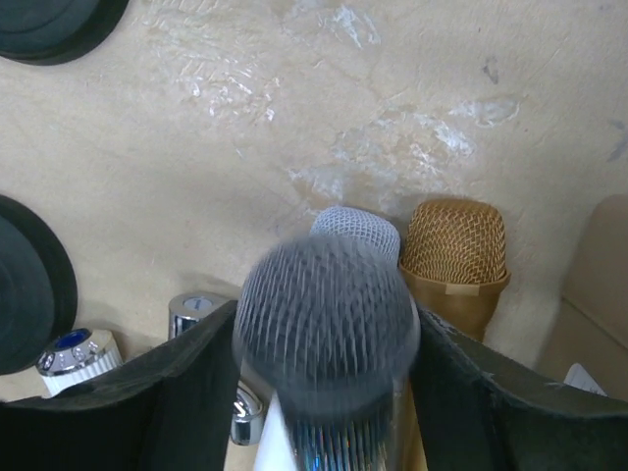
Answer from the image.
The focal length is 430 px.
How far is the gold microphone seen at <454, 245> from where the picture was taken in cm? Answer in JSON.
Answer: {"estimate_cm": 17.8}
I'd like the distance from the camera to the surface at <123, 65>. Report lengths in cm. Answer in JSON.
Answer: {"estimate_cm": 21.9}
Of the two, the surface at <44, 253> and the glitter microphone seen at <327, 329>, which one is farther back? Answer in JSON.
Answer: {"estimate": "surface at <44, 253>"}
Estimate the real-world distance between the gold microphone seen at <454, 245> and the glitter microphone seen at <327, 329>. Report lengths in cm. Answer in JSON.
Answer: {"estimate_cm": 9.6}
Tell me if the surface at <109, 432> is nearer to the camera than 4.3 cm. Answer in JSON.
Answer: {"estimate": false}
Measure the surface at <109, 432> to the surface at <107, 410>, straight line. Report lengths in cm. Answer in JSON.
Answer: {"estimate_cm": 0.3}
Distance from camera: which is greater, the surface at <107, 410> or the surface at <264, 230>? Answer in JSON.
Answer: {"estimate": "surface at <264, 230>"}
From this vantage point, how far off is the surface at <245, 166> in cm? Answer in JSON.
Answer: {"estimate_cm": 22.3}
